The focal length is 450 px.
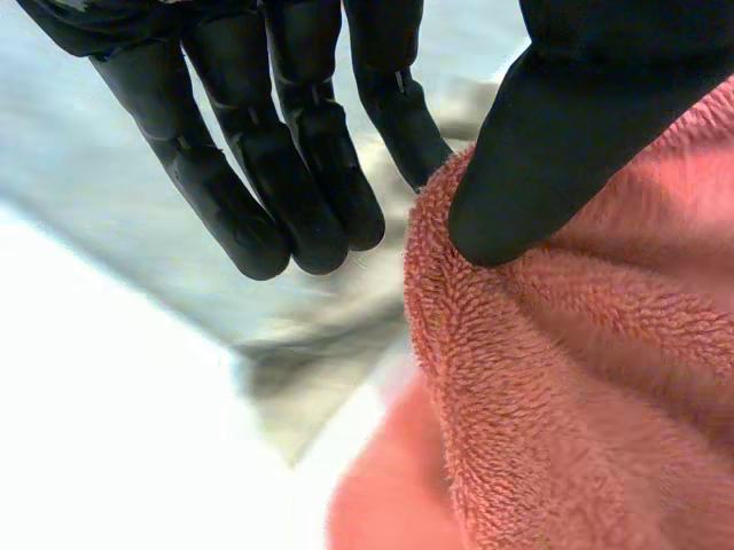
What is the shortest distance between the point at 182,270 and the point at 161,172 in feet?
0.391

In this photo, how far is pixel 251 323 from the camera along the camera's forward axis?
595mm

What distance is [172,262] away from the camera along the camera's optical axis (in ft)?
1.786

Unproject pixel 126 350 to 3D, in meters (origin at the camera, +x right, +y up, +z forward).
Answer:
(-0.262, -0.077, 0.485)

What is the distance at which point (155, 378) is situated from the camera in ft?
1.588

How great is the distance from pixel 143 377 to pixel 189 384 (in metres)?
0.049

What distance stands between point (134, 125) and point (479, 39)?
413 mm

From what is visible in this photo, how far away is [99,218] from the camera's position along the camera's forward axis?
50.6 centimetres

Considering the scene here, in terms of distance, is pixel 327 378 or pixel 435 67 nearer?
pixel 327 378

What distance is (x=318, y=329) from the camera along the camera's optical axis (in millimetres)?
373

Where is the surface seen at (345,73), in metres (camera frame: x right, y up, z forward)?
(-0.026, 0.237, 0.519)

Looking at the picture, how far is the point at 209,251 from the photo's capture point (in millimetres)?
550

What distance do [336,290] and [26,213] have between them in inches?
14.29

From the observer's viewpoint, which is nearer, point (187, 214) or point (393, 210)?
point (393, 210)

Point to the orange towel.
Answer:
[574,379]

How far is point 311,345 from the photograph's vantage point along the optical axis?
14.42 inches

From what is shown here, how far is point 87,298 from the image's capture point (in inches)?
19.48
